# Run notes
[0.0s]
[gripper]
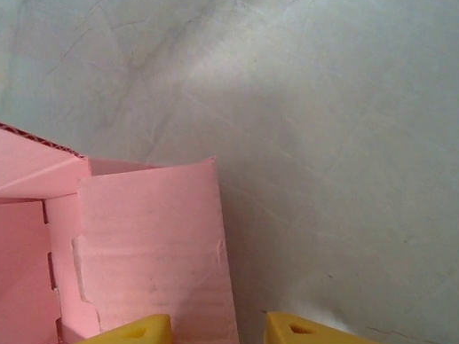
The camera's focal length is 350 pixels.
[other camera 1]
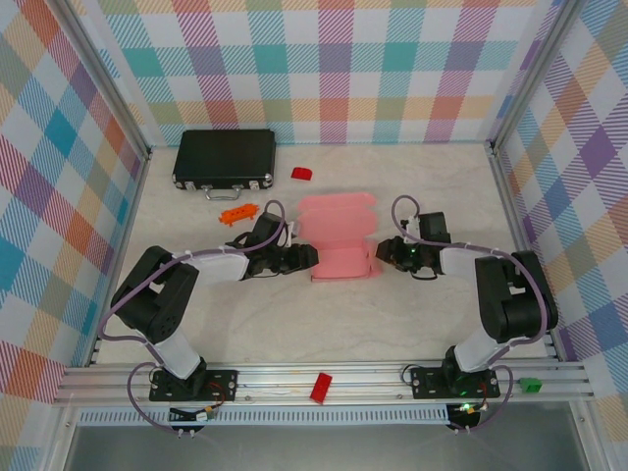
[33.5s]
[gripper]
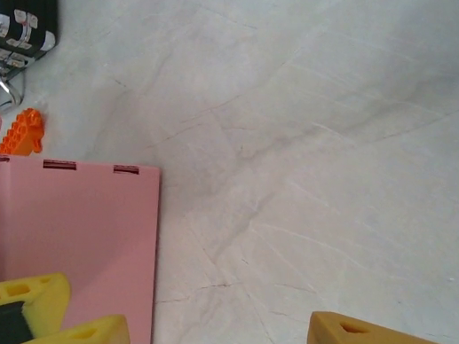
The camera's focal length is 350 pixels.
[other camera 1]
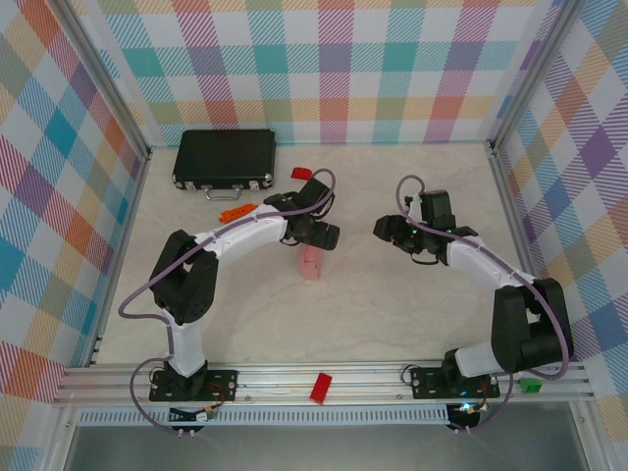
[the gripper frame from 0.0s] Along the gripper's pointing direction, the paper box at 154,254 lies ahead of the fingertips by 0.8 centimetres.
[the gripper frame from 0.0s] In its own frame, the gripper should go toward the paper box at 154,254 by 1.6 centimetres left and 2.0 centimetres up.
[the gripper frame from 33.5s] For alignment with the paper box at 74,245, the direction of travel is left.
